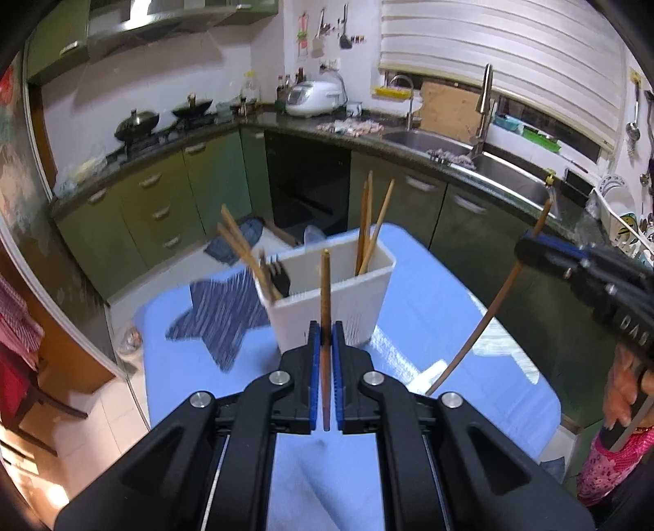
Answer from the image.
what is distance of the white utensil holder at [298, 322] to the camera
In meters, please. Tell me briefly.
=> Looks like 0.256 meters.
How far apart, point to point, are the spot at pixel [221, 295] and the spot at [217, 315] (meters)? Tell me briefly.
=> The distance is about 0.046 meters.
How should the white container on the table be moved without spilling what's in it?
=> Keep it upright and lift it evenly from both sides.
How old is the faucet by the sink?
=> Can't tell from the photo.
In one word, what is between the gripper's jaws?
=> Stick
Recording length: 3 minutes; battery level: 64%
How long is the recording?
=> The recording is 3 minutes long.
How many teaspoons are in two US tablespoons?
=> There are six teaspoons in two US tablespoons.
